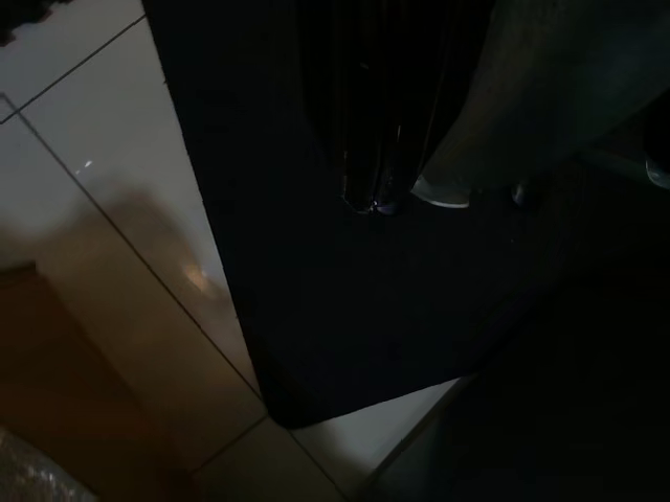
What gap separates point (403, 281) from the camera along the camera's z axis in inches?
24.90

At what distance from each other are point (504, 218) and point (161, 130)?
52.6 cm

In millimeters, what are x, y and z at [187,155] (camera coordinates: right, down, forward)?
(-213, -151, 591)

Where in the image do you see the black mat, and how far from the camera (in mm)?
[345, 315], 636 mm

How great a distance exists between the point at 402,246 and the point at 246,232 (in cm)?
23.6

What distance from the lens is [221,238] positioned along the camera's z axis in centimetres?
61.0

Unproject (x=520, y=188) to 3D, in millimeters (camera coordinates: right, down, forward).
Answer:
(288, -109, 631)

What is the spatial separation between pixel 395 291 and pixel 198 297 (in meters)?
0.299

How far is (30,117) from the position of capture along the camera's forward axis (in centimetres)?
57.2

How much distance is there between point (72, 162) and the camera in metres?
0.582

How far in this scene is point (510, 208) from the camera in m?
0.631

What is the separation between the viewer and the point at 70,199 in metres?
0.586

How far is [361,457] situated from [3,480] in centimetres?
49.8

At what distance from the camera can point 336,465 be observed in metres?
0.665

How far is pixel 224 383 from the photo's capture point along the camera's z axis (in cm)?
63.7
